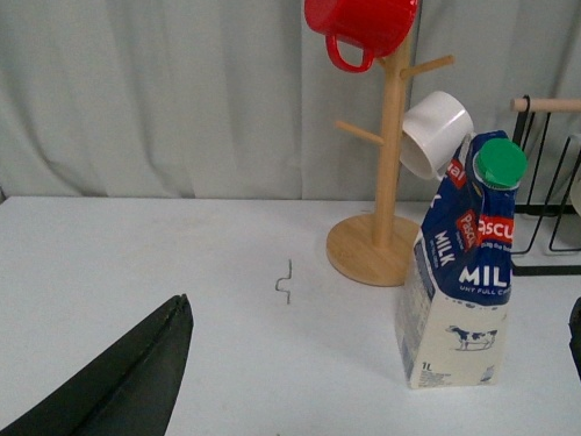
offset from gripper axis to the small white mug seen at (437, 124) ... 3.8 in right, 3.6 in down
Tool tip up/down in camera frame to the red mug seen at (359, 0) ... Up
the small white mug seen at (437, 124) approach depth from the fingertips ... 13.9 in
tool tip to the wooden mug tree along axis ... 13.6 in
